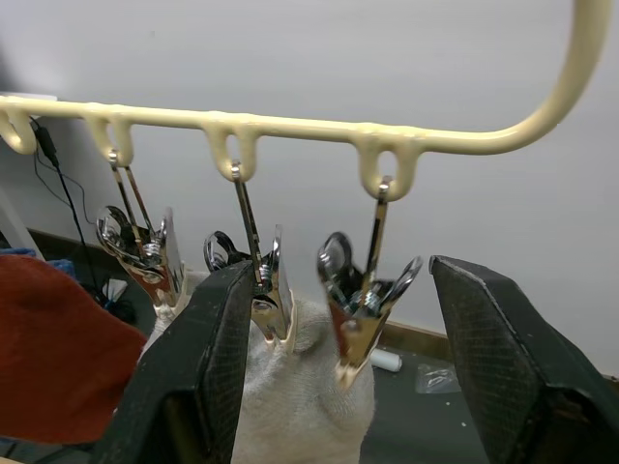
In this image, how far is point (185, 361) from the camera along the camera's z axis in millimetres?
64

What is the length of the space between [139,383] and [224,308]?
0.067 ft

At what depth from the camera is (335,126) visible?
0.407 ft

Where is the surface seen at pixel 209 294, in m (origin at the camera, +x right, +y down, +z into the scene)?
(-0.021, 0.014, 0.080)

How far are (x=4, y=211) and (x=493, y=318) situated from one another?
3.526 ft

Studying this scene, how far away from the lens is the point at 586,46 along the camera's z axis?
0.09 metres

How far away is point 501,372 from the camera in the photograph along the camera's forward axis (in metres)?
0.07

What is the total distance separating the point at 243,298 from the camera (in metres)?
0.09

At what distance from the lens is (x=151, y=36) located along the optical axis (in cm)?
78.9

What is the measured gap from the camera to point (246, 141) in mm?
137

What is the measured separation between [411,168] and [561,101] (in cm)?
4.6

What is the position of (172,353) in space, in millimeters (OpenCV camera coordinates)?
(-24, 22, 65)

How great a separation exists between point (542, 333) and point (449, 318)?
0.03 m

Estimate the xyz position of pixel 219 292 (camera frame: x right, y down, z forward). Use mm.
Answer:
(-19, 14, 80)

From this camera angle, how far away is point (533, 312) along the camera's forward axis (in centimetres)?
7.1

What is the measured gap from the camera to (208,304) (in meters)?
0.08
